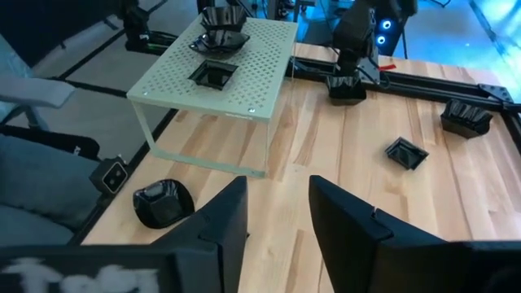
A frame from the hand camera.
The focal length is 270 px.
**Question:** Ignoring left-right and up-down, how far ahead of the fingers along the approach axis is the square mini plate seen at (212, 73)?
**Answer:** 347 mm.

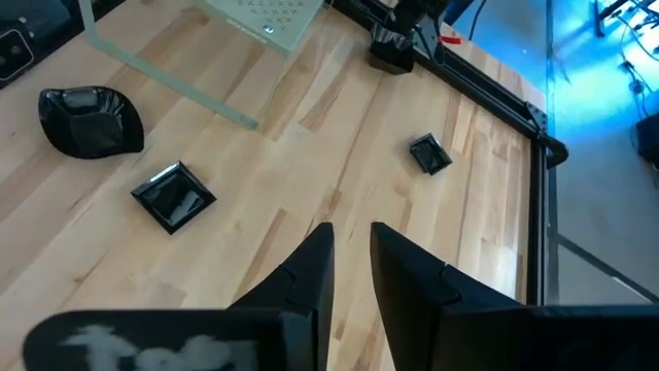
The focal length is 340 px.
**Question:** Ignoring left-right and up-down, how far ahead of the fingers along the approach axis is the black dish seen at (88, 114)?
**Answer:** 254 mm.

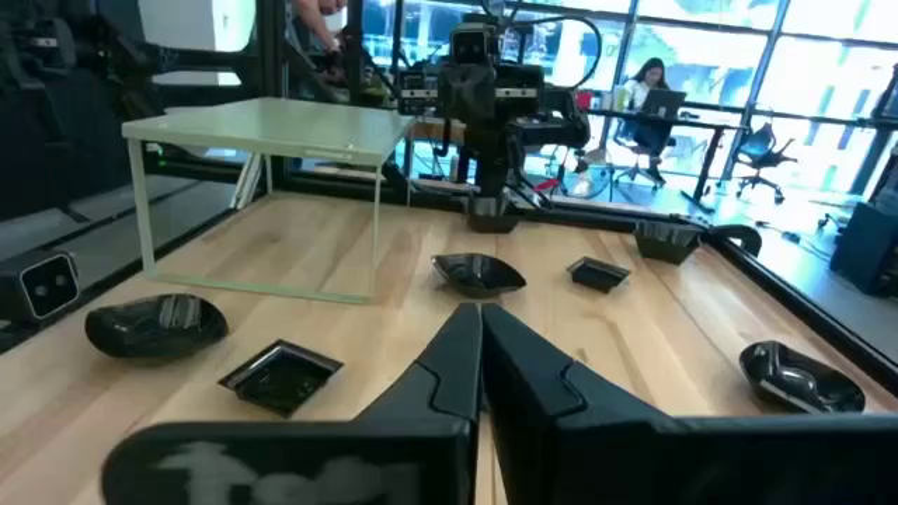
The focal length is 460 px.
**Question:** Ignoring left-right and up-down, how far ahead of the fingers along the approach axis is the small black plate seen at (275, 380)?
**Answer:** 172 mm.

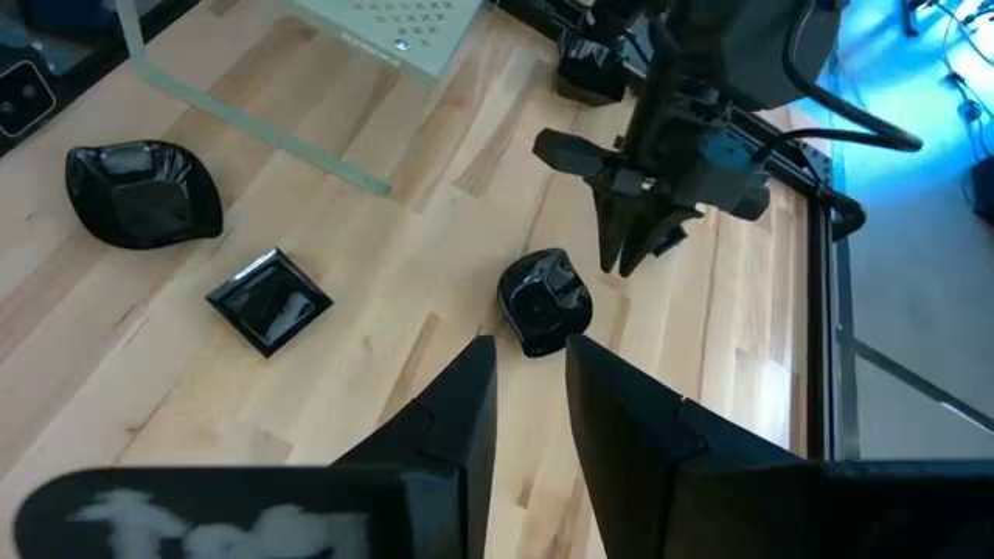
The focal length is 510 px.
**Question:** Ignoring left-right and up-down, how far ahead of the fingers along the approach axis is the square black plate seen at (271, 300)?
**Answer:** 239 mm.

